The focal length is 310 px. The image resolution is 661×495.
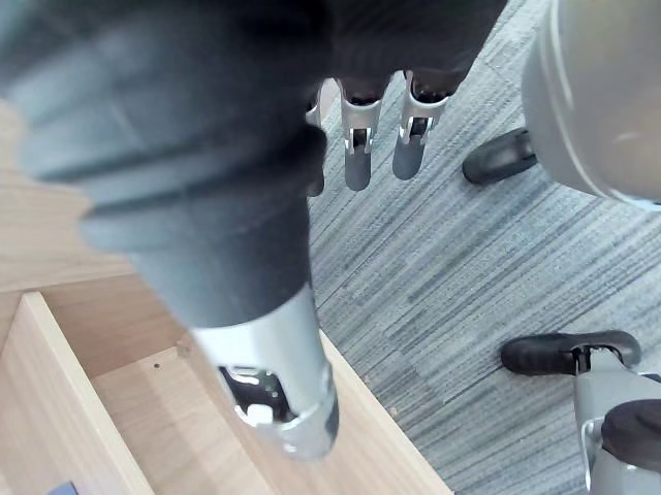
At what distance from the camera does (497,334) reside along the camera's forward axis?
1.870ft

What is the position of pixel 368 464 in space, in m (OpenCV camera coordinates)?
(0.097, 0.423, 0.646)

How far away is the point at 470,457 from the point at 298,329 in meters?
0.72

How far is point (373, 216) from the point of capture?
2.156 feet

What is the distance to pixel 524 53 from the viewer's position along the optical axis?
501 mm

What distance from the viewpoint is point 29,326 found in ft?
1.24

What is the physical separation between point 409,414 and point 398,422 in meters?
0.04

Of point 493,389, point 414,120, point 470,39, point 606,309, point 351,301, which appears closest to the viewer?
point 470,39

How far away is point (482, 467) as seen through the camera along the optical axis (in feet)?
1.98

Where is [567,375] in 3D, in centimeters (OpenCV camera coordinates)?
(41.6, 19.7, 52.6)

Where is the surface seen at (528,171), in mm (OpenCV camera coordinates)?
(347, -148, 524)

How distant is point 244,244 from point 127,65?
2.7 centimetres

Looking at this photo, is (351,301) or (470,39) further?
(351,301)

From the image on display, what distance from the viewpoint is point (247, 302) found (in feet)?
0.18

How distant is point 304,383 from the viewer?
0.07 m

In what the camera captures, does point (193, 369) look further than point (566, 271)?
Yes

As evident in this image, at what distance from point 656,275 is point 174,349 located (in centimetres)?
97.2

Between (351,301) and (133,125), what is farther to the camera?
(351,301)

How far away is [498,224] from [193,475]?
0.77 metres

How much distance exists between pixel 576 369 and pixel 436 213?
1.085 ft

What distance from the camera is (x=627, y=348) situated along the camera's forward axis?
461 millimetres

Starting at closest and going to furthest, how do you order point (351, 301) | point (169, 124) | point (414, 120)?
point (169, 124), point (414, 120), point (351, 301)

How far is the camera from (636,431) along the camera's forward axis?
0.24 m
